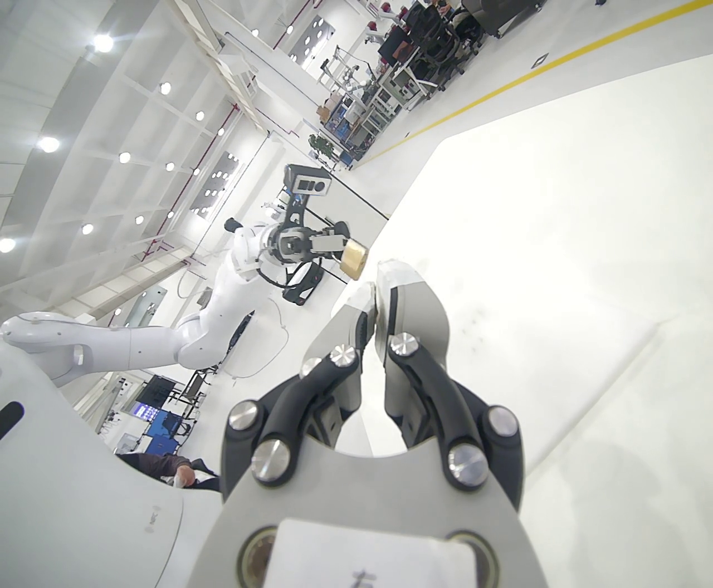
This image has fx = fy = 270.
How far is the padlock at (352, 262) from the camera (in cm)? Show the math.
True size ≈ 4.3 cm
Edges: (348, 275), (359, 243)
Size in the image = √((359 - 348)² + (275 - 243)²) = 34 px
Distance = focal length × true size / size in the image = 270 × 4.3 / 34 = 34.1 cm
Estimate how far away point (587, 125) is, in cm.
32.8
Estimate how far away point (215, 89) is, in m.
5.127
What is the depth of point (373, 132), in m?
6.092
